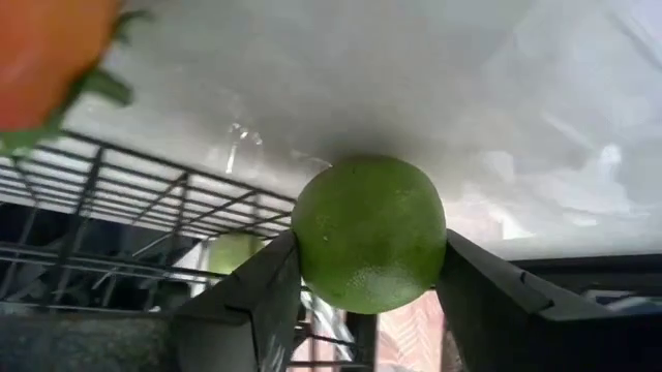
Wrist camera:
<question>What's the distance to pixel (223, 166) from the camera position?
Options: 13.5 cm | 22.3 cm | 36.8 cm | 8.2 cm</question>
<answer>13.5 cm</answer>
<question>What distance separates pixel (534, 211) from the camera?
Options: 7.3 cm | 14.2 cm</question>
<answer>14.2 cm</answer>
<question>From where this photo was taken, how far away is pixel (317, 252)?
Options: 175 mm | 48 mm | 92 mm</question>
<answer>92 mm</answer>
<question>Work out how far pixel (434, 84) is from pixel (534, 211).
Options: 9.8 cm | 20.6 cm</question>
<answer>9.8 cm</answer>
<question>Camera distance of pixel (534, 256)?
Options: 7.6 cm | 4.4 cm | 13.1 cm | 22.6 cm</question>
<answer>22.6 cm</answer>
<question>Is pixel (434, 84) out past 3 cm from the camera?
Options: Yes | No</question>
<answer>Yes</answer>
